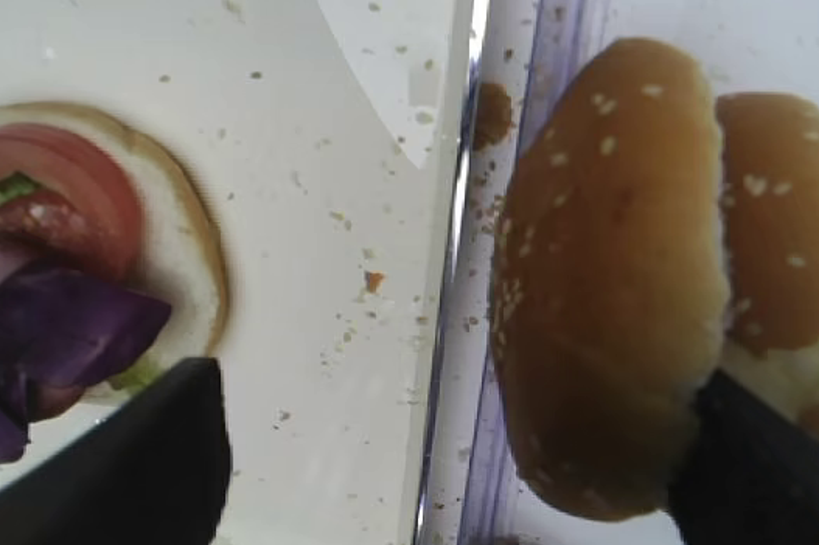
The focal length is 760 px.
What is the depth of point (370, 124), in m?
0.207
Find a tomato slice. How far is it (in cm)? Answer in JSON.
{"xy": [87, 216], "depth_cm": 20.4}
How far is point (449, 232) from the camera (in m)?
0.213
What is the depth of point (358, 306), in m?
0.227
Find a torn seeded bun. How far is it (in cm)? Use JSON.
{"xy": [608, 294], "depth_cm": 11.2}
